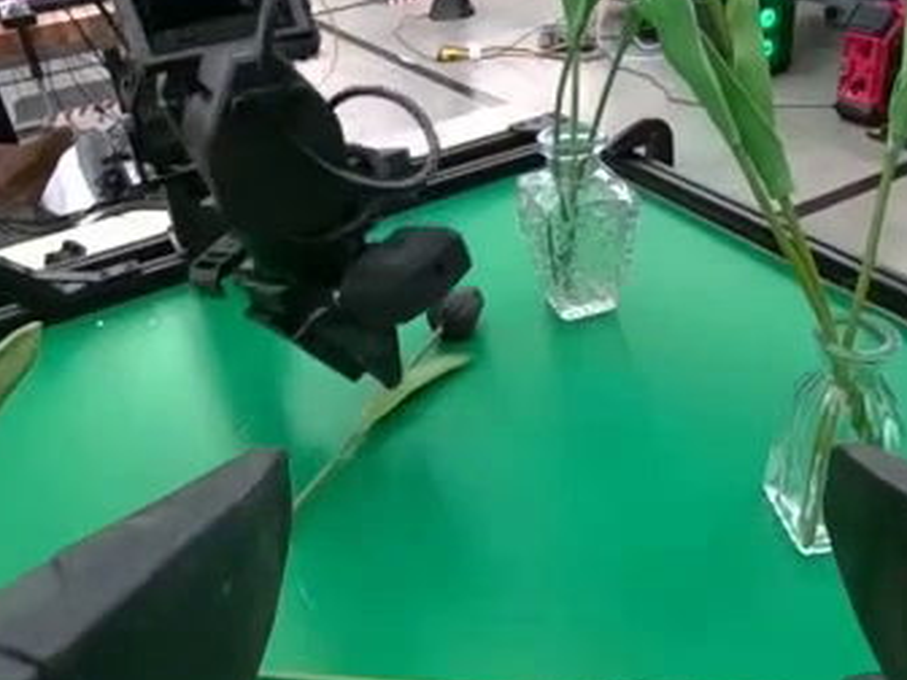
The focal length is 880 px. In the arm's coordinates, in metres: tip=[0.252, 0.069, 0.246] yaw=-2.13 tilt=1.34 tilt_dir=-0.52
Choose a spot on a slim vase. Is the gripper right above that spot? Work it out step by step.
Slim vase: pixel (843, 398)
Where the gripper would land: below the picture
Offset right in the picture ≈ 0.126 m
Offset up in the picture ≈ 0.245 m
Picture right, in the arm's axes = (cos(yaw), sin(yaw)) = (cos(-2.13), sin(-2.13)) = (-0.531, -0.848)
Picture up, in the arm's axes = (-sin(yaw), cos(yaw)) = (0.848, -0.531)
Move = offset right * picture right + offset up * picture up = 0.126 * (-0.531, -0.848) + 0.245 * (0.848, -0.531) = (0.141, -0.237) m
Target = tip + move = (0.252, 0.069) + (0.141, -0.237) = (0.393, -0.168) m
Length of the move = sqrt(0.141^2 + (-0.237)^2) = 0.276 m
Lined up (within 0.02 m)? 0.276 >= 0.02, so no
